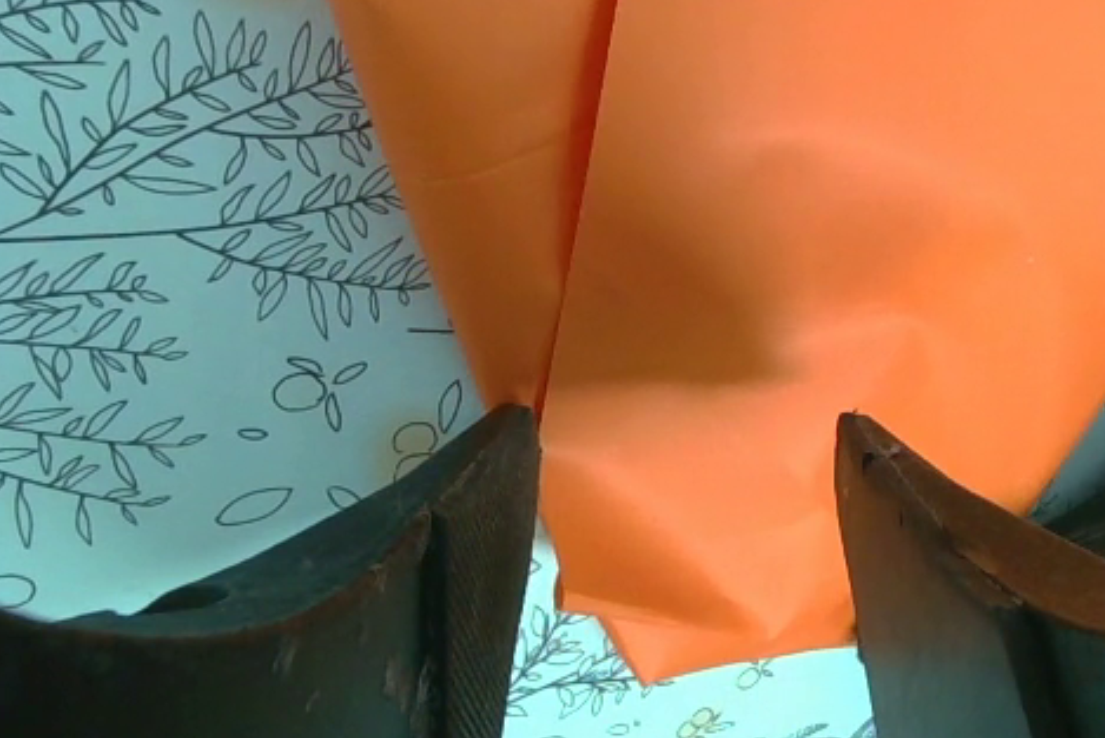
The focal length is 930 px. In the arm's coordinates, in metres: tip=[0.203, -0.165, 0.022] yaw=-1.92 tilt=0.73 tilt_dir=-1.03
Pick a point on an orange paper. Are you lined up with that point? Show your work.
Orange paper: pixel (978, 20)
Spot straight below the gripper: (662, 411)
Offset right in the picture ≈ 0.052 m
Offset up in the picture ≈ 0.062 m
Picture right, in the arm's axes = (cos(yaw), sin(yaw)) = (cos(-1.92), sin(-1.92)) = (-0.342, -0.940)
Picture up, in the arm's axes = (-sin(yaw), cos(yaw)) = (0.940, -0.342)
Move = offset right × picture right + offset up × picture up = 0.052 × (-0.342, -0.940) + 0.062 × (0.940, -0.342) = (0.040, -0.070) m
Target = tip + move = (0.203, -0.165) + (0.040, -0.070) = (0.243, -0.235) m
Distance to move = √(0.040² + (-0.070)²) = 0.081 m
Lined up (within 0.02 m)? 0.081 ≥ 0.02, so no
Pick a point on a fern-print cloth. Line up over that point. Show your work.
Fern-print cloth: pixel (194, 345)
Spot straight below the gripper: (662, 411)
Offset right in the picture ≈ -0.066 m
Offset up in the picture ≈ 0.022 m
Picture right, in the arm's axes = (cos(yaw), sin(yaw)) = (cos(-1.92), sin(-1.92)) = (-0.342, -0.940)
Picture up, in the arm's axes = (-sin(yaw), cos(yaw)) = (0.940, -0.342)
Move = offset right × picture right + offset up × picture up = -0.066 × (-0.342, -0.940) + 0.022 × (0.940, -0.342) = (0.043, 0.055) m
Target = tip + move = (0.203, -0.165) + (0.043, 0.055) = (0.246, -0.110) m
Distance to move = √(0.043² + 0.055²) = 0.070 m
Lined up before the move (within 0.02 m)? 0.070 ≥ 0.02, so no
